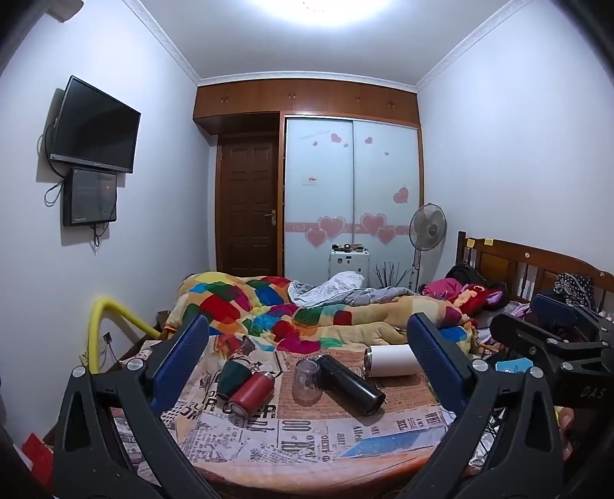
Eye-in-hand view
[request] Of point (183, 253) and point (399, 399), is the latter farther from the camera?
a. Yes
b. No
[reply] b
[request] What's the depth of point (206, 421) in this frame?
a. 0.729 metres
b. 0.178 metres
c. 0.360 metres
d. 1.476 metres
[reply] c
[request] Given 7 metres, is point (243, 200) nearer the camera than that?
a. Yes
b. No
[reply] a
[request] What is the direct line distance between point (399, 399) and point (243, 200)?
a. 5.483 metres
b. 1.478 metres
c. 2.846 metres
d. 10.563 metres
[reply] c
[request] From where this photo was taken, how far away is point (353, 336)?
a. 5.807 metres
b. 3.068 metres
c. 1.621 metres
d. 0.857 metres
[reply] d
